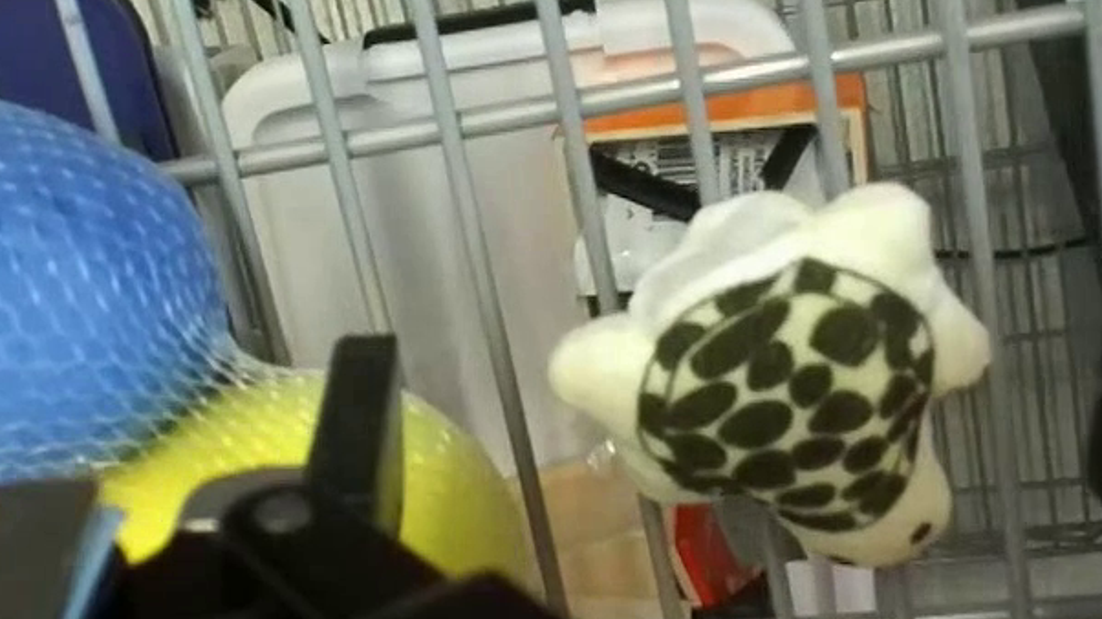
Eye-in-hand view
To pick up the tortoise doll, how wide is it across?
Something like 0.062 meters.
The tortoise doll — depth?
Approximately 0.192 meters.
